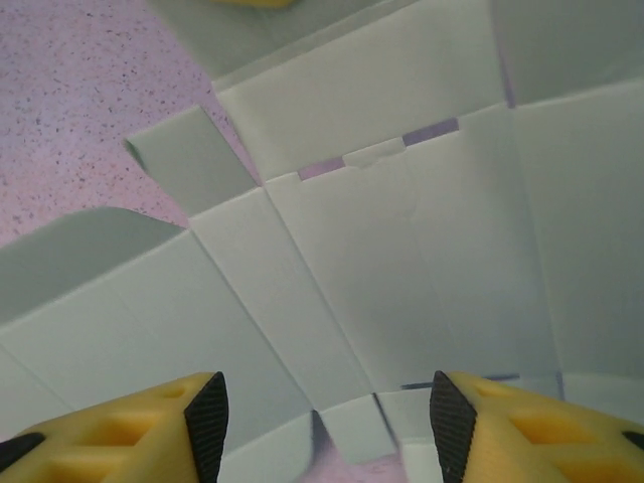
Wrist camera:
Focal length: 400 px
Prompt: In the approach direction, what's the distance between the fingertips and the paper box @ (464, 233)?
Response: Around 0.083 m forward.

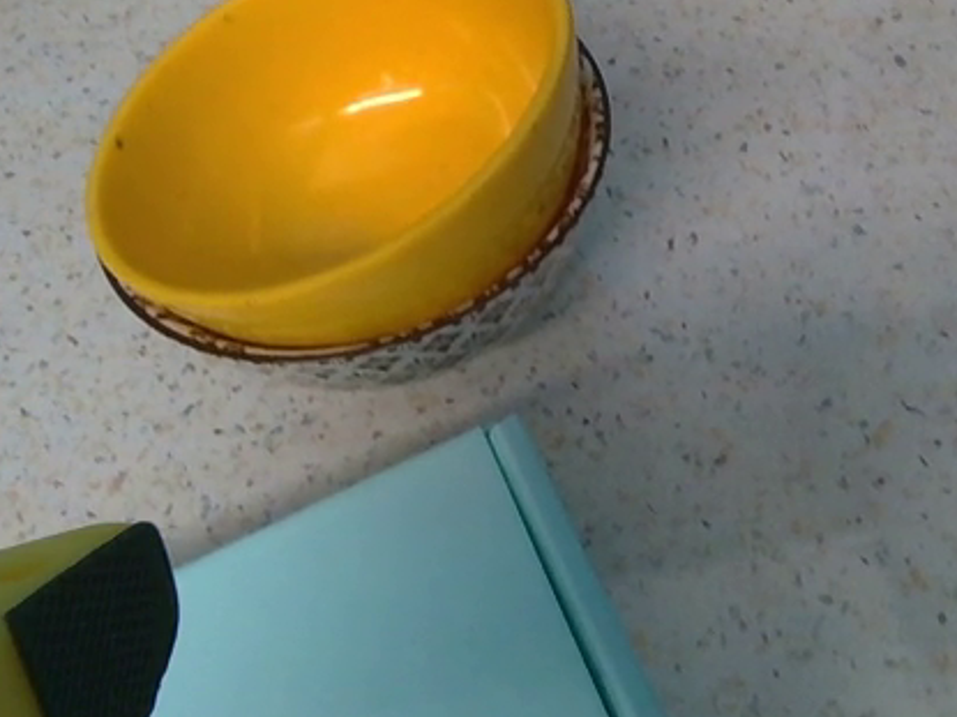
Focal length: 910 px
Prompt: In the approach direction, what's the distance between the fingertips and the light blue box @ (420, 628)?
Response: Around 0.043 m forward.

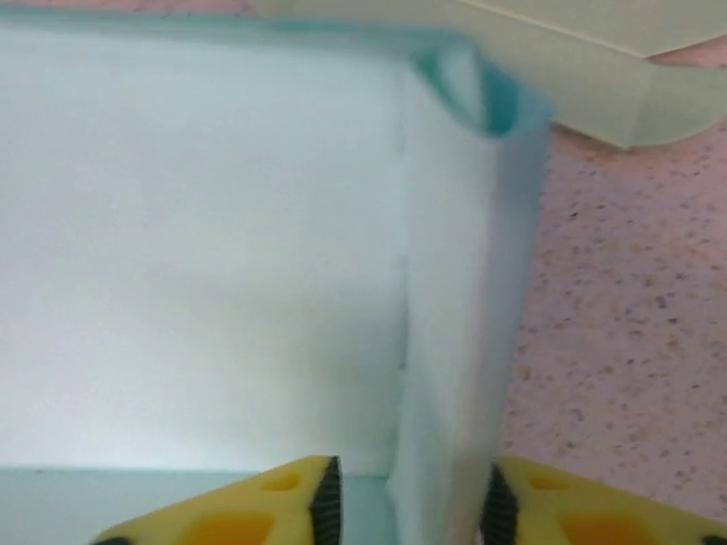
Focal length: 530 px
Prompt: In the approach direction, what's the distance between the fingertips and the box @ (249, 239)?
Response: Around 0.032 m forward.

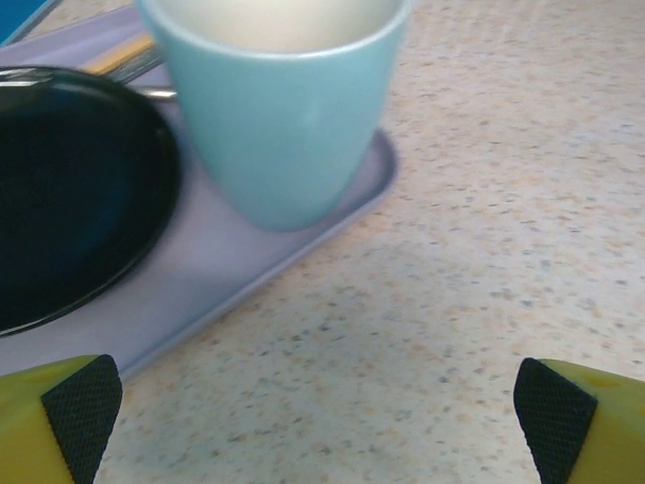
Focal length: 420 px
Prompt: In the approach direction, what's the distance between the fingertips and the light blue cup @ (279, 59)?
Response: Around 0.049 m forward.

